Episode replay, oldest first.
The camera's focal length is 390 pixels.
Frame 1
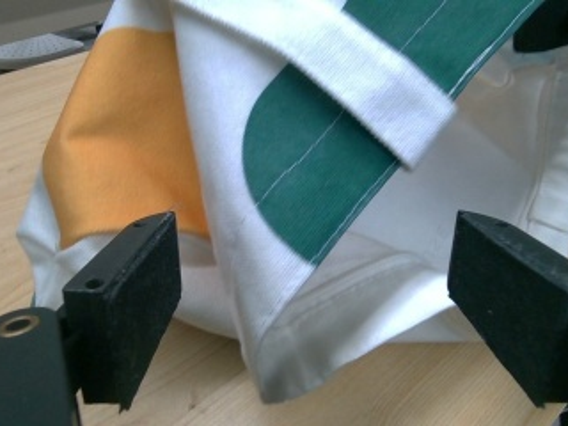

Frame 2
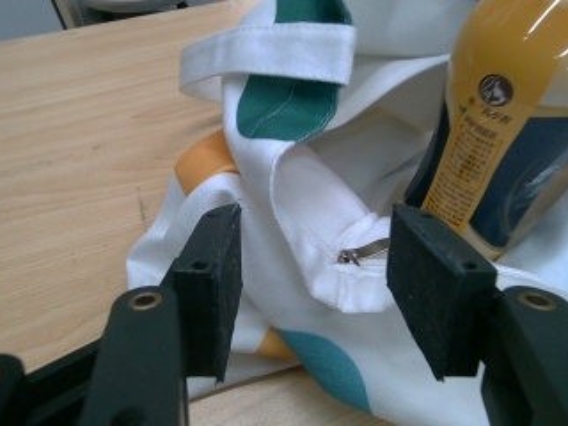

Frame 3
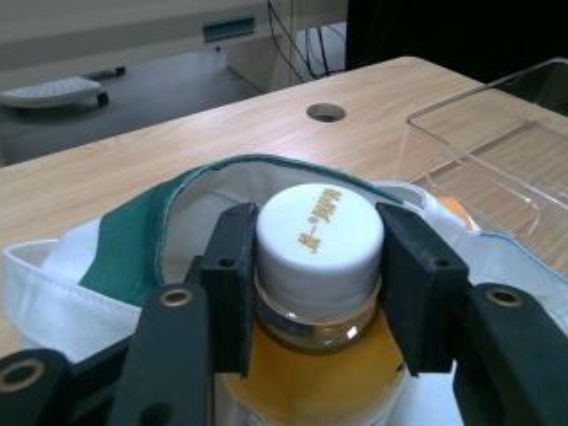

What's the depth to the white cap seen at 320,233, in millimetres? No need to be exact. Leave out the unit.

85

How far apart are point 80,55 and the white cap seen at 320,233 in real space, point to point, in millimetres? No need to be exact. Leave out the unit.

1419

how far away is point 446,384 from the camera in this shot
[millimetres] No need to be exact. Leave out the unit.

184

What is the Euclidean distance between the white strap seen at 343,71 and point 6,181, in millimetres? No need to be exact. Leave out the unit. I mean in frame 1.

329

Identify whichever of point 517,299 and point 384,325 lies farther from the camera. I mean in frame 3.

point 384,325

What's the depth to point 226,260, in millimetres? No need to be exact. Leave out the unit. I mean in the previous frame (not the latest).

83

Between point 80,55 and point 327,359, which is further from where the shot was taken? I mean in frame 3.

point 80,55

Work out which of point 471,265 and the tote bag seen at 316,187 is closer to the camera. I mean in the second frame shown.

point 471,265

